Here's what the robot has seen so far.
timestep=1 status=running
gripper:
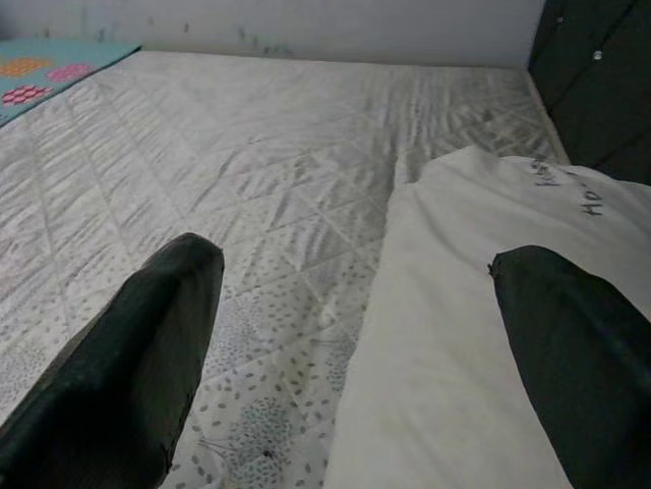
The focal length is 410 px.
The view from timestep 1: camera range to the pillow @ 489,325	31.9 centimeters
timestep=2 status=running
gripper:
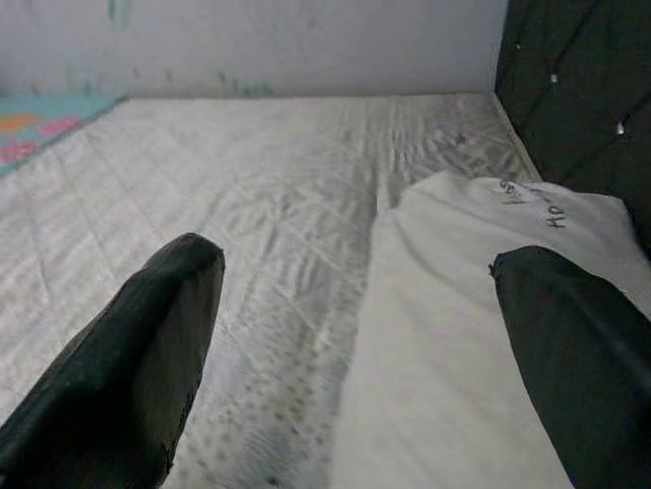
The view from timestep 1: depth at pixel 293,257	61.7 centimeters
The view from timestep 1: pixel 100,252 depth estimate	62.7 centimeters
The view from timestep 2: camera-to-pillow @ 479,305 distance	36.8 centimeters
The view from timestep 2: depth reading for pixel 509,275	9.5 centimeters
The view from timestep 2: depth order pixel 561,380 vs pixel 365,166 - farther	pixel 365,166
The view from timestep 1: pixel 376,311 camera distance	40.3 centimeters
